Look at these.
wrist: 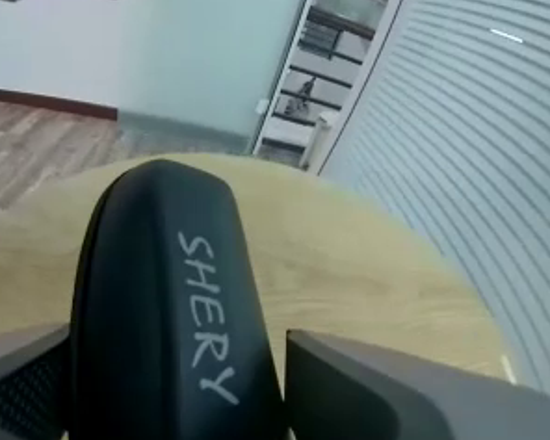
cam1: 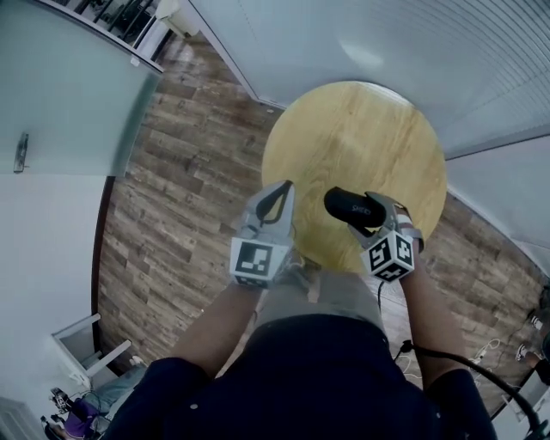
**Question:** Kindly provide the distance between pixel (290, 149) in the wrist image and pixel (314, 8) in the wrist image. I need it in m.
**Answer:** 0.98 meters.

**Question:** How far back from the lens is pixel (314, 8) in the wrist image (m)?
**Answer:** 1.54 meters.

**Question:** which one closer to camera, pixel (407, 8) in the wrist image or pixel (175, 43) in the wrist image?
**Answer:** Pixel (407, 8) in the wrist image.

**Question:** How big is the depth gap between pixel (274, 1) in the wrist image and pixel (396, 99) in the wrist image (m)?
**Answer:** 0.64 meters.

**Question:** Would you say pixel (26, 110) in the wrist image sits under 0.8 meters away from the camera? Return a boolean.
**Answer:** False

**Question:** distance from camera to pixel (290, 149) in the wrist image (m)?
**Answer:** 2.10 meters.

